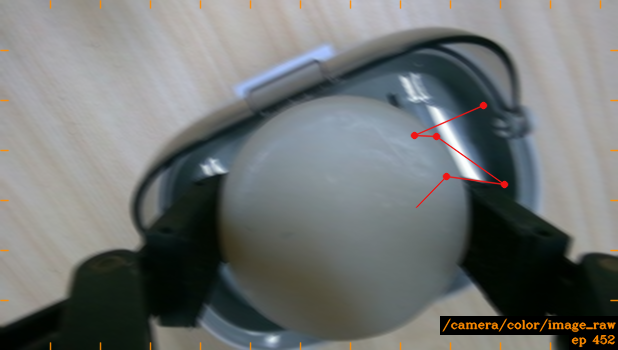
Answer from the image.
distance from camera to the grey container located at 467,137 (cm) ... 14.0
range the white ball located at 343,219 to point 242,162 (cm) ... 2.8
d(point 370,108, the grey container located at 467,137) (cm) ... 8.5
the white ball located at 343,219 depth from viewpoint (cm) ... 7.6
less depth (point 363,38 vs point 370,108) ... point 370,108
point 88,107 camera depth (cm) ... 13.8
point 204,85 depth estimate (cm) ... 13.7
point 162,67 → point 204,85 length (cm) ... 1.9
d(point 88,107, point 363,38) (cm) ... 12.3
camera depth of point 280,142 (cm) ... 7.4
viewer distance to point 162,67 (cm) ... 13.4
